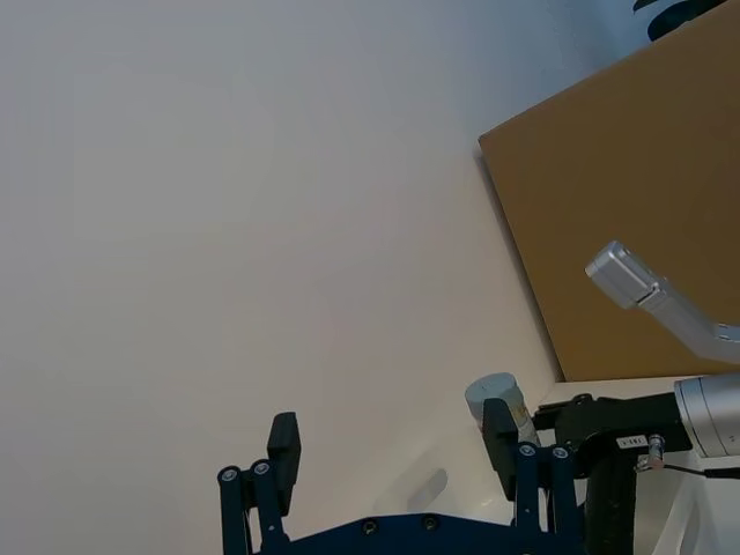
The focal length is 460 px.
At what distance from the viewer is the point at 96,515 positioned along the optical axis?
38.2 centimetres

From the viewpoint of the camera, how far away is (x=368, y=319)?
632 millimetres

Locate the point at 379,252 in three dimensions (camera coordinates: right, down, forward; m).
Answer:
(0.012, -0.027, 0.675)

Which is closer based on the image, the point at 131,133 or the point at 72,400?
the point at 72,400

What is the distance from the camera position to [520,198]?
0.86 metres

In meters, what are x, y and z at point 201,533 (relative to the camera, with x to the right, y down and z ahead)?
(-0.162, 0.250, 0.430)

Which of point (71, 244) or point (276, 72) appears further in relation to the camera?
point (276, 72)

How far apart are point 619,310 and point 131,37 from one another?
0.82 m

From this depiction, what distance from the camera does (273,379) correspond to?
1.704 feet

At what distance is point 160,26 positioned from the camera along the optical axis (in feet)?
1.68

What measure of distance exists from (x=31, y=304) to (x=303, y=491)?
33.0 cm

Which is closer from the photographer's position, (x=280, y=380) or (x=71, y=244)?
(x=71, y=244)

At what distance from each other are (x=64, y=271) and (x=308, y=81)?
1.321 feet

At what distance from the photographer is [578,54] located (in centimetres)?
148.4

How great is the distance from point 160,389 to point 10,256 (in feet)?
0.57

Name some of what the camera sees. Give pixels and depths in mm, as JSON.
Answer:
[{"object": "brown panel", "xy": [624, 208], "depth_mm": 743}]

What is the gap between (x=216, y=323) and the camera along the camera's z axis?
49.3 centimetres

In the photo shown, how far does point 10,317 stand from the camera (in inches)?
14.92
